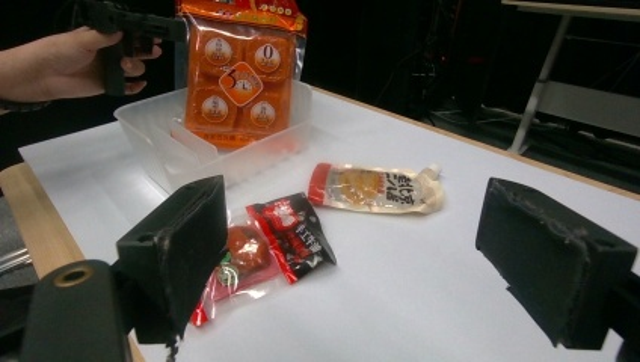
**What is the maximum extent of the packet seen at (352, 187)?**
Roughly 16.3 cm.

